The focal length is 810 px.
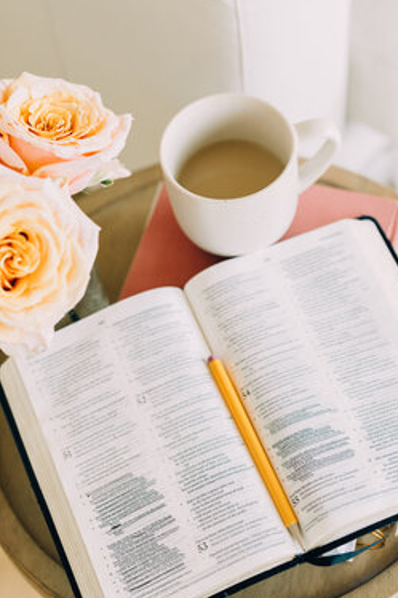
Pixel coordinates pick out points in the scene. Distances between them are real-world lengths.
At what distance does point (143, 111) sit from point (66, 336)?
397mm

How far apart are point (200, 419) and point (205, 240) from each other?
0.47 ft

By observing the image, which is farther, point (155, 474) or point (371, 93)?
point (371, 93)

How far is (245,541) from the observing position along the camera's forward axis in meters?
0.51

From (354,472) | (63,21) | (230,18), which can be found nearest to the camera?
(354,472)

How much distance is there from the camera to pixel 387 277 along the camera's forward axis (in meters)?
0.60

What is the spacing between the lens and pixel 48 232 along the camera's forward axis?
432mm

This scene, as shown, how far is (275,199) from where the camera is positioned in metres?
0.59

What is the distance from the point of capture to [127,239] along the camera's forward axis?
745 mm

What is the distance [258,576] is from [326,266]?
0.23m

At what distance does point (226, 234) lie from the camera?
60 cm

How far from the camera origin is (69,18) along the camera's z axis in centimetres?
87

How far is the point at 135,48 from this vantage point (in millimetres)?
824

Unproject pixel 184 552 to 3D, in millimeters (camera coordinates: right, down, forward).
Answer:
(-9, 156, 510)

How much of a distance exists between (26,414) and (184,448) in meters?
0.12

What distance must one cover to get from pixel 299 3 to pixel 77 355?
391mm

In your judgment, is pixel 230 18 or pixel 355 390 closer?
pixel 355 390

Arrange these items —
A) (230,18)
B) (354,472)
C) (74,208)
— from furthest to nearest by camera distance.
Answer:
1. (230,18)
2. (354,472)
3. (74,208)

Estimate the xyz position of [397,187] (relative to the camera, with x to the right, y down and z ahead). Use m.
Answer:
(0.26, -0.14, 1.04)

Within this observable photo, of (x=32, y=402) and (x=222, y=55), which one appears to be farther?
(x=222, y=55)

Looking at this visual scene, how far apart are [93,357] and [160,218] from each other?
17cm

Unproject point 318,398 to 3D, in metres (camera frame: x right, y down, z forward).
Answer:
(0.08, 0.07, 0.55)

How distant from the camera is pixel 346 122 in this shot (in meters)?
1.02
